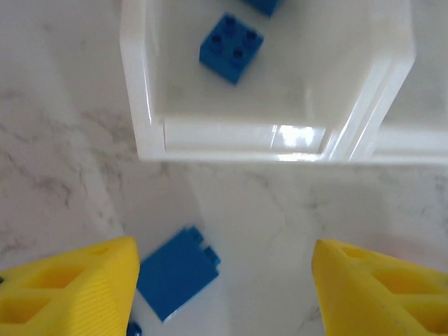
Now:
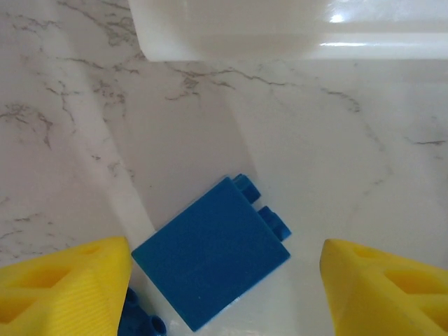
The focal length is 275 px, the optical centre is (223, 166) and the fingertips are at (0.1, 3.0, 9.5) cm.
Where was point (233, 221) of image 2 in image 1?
[187, 254]
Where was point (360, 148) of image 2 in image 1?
[268, 208]
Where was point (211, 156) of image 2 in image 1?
[175, 213]
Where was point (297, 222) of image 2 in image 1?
[230, 254]
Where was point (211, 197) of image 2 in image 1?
[174, 240]
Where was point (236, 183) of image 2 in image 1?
[189, 232]
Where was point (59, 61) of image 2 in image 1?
[79, 151]
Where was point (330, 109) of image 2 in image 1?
[250, 185]
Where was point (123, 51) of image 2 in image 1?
[122, 147]
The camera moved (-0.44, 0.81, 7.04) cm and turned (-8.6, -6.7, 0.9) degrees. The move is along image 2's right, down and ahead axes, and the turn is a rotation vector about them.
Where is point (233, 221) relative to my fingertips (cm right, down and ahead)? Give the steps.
Match in image 1: (187, 254)
Lens distortion: small
Corrected for the turn = (187, 254) rotated by (8.6, 6.7, -0.9) degrees = (221, 210)
Disparity in x = 221 − 233 = -12 px
Pixels from centre = 221 − 223 = -2 px
Depth = (focal length × move right − pixels from centre × move ahead) ÷ disparity = (275 × (-0.44) − (-2) × 7.04) ÷ (-12) = (-121 − (-14.08)) ÷ (-12) = -106.92 ÷ (-12) = 8.9 cm
Right of the camera = (x − centre x) × depth ÷ focal length = (233 − 223) × 8.9 ÷ 275 = 0.3 cm
Down from the camera = (y − centre y) × depth ÷ focal length = (221 − 166) × 8.9 ÷ 275 = 1.8 cm
Offset = (right, down, depth) − fingertips = (0.3, 1.8, 8.9) − (0.1, 3.0, 9.5) = (0.2, -1.2, -0.6) cm
Between the fingers? maybe
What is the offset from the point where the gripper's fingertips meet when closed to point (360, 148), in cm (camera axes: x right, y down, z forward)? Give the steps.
Match in image 1: (268, 208)
Lens distortion: small
Corrected for the turn = (268, 208) rotated by (8.6, 6.7, -0.9) degrees = (301, 166)
Disparity in x = 301 − 360 = -59 px
Pixels from centre = 301 − 223 = 78 px
Depth = (focal length × move right − pixels from centre × move ahead) ÷ disparity = (275 × (-0.44) − 78 × 7.04) ÷ (-59) = (-121 − 549.12) ÷ (-59) = -670.12 ÷ (-59) = 11.4 cm
Right of the camera = (x − centre x) × depth ÷ focal length = (360 − 223) × 11.4 ÷ 275 = 5.7 cm
Down from the camera = (y − centre y) × depth ÷ focal length = (148 − 166) × 11.4 ÷ 275 = -0.7 cm
Offset = (right, down, depth) − fingertips = (5.7, -0.7, 11.4) − (0.1, 3.0, 9.5) = (5.6, -3.7, 1.9) cm
Between the fingers? no
